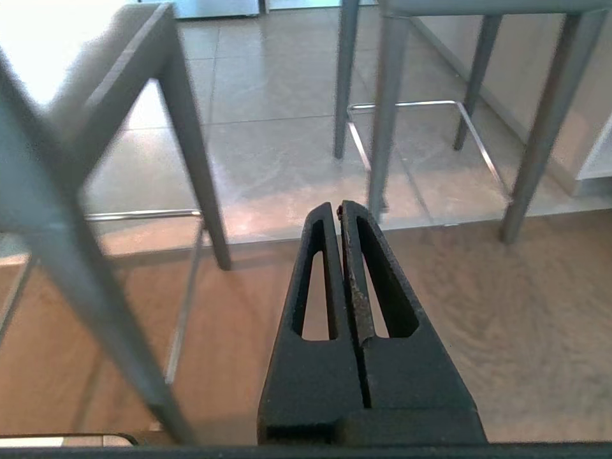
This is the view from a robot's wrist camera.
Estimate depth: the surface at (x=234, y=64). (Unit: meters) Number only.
1.884
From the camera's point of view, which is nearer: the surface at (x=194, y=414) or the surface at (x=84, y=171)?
surface at (x=84, y=171)
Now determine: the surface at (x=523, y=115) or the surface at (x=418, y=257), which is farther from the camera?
surface at (x=523, y=115)
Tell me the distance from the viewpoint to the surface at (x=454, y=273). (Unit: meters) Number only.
0.982
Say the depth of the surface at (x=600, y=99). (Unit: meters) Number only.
0.955
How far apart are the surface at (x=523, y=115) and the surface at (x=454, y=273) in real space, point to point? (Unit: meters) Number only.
0.624
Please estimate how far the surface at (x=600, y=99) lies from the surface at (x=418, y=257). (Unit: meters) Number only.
0.565
